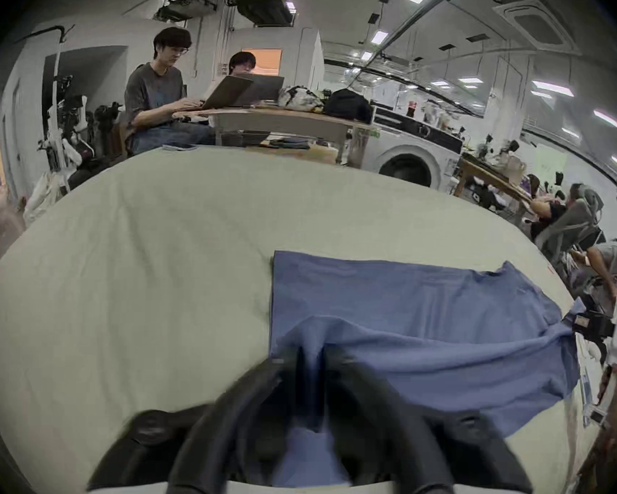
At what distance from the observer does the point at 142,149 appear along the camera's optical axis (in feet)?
2.885

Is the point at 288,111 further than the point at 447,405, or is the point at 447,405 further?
the point at 288,111

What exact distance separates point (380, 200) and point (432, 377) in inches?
18.50

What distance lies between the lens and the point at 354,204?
47.3 centimetres

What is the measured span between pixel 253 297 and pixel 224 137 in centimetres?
133.5

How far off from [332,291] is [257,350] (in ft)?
0.358

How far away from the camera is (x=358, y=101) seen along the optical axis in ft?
2.864

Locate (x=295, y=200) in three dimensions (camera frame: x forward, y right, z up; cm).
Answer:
(43.7, -2.8, 10.0)

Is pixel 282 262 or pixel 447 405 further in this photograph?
pixel 282 262

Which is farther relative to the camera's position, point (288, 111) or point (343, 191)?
point (288, 111)

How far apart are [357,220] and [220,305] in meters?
0.309

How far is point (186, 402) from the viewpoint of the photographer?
0.120m

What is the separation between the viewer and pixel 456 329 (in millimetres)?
211

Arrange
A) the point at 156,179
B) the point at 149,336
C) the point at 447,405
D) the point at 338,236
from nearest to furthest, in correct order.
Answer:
the point at 447,405 < the point at 149,336 < the point at 338,236 < the point at 156,179

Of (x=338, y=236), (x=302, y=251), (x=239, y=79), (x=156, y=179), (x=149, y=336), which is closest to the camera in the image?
(x=149, y=336)

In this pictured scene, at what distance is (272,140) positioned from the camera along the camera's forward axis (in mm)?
1588

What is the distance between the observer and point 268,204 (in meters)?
0.404

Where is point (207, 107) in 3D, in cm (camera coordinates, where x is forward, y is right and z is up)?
(80.3, -50.4, 70.9)

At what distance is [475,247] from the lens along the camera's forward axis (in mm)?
429

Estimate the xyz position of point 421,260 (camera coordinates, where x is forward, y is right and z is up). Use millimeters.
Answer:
(335, 203, -23)

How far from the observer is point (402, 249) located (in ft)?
1.158

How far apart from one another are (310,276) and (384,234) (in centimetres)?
20.7

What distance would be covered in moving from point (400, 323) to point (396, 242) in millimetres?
195
